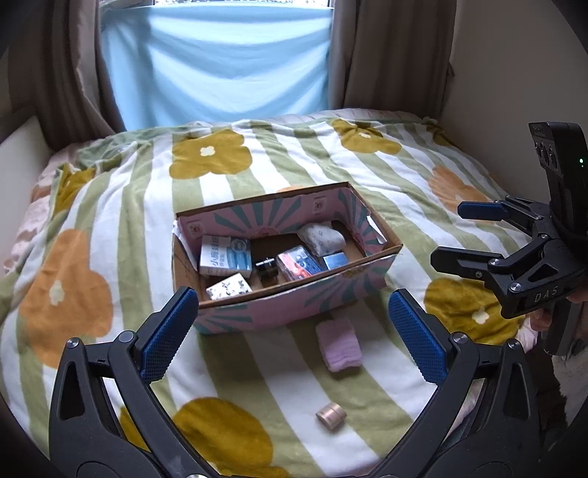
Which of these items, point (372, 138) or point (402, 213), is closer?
point (402, 213)

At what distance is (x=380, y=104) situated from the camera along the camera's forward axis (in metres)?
1.033

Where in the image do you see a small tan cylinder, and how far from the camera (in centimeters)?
(331, 416), 20.6 centimeters

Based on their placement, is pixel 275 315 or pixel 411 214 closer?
pixel 275 315

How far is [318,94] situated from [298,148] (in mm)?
584

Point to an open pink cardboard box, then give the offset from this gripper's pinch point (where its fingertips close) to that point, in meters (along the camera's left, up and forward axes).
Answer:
[294, 313], offset (0.000, -0.091, 0.176)

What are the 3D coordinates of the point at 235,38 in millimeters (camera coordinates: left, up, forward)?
(263, 829, 733)

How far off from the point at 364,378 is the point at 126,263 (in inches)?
17.63

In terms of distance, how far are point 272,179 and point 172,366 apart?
0.456 metres

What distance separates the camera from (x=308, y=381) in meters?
0.268

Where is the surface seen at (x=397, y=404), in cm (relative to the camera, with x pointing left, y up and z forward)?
(-14.8, -26.0, 22.4)

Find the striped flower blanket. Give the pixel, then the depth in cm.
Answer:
(110,221), 36.0 cm

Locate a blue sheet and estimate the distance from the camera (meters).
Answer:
(221, 66), 0.810 meters

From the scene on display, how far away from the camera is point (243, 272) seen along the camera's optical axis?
35.5 cm

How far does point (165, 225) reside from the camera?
1.322 ft

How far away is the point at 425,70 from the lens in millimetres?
919

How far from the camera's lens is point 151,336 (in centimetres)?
6.6

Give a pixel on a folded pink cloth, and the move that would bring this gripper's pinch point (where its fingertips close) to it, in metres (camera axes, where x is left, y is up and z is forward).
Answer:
[338, 349], offset (-0.062, -0.140, 0.148)

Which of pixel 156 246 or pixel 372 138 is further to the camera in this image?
pixel 372 138

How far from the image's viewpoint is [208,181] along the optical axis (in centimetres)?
52.5

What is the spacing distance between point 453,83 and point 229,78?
1230 millimetres

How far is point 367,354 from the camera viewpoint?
298 mm
